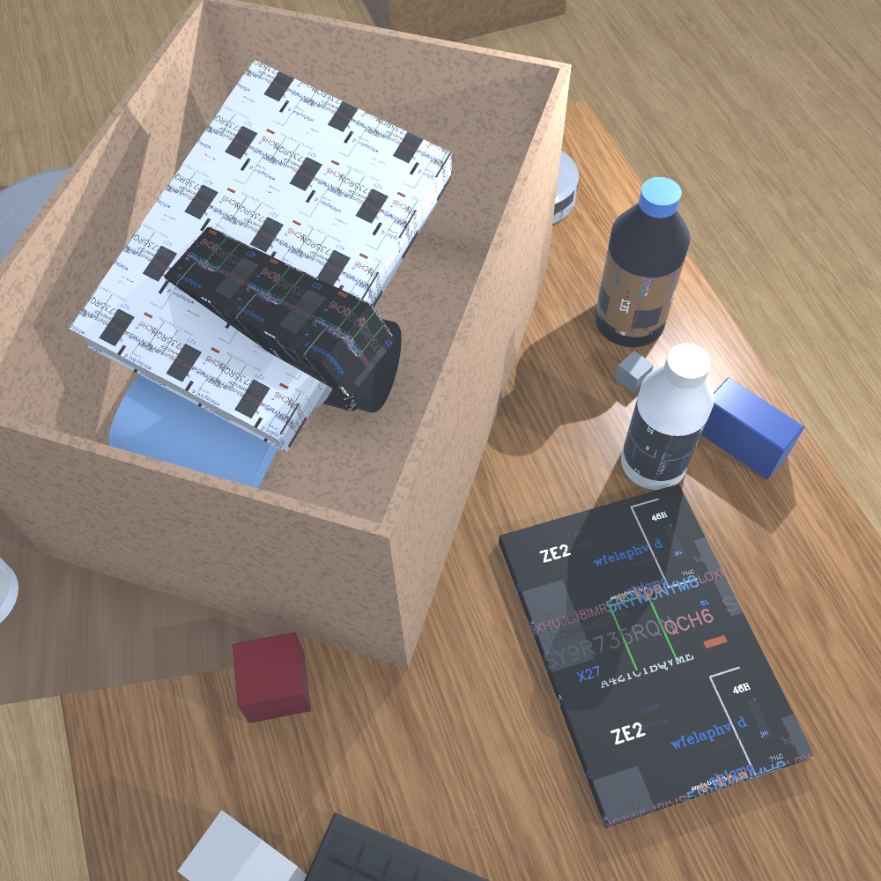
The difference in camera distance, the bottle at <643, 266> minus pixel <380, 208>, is 10.6 centimetres.
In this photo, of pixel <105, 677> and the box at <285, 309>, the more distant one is pixel <105, 677>.
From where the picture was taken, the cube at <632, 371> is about 79.8 centimetres away.
